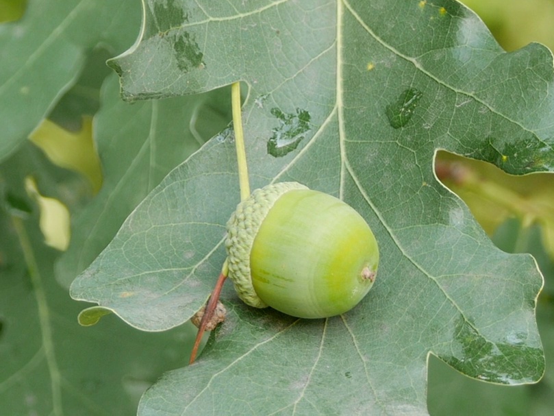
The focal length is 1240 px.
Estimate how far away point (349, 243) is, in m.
0.196
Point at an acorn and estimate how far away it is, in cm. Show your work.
Position in the image: (300, 253)
Edges: (227, 226), (374, 277)
Apparent span = sqrt((374 - 227)^2 + (277 - 226)^2) = 156 px
Actual span ≈ 2.5 cm
Distance = focal length * actual span / apparent span = 1240 * 2.5 / 156 = 19.9 cm
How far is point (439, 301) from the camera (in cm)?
20.7
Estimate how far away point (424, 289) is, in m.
0.208
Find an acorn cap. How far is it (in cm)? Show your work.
Position in the image: (247, 236)
Edges: (237, 295), (266, 186)
Apparent span = sqrt((266 - 237)^2 + (295 - 186)^2) = 113 px
Actual span ≈ 1.8 cm
Distance = focal length * actual span / apparent span = 1240 * 1.8 / 113 = 19.8 cm
